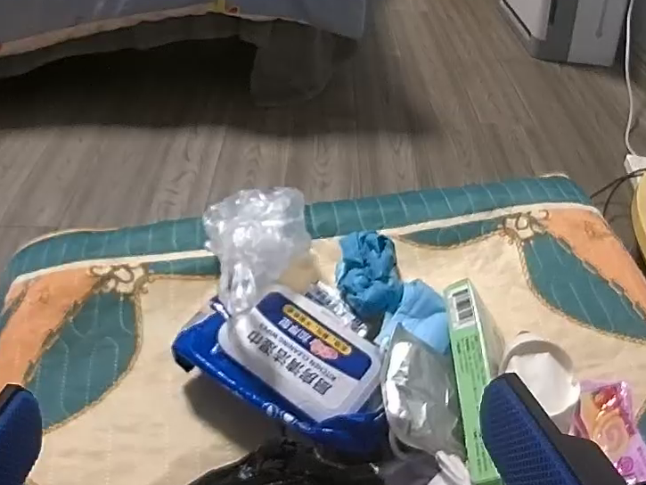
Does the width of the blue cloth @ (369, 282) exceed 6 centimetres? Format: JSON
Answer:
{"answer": false}
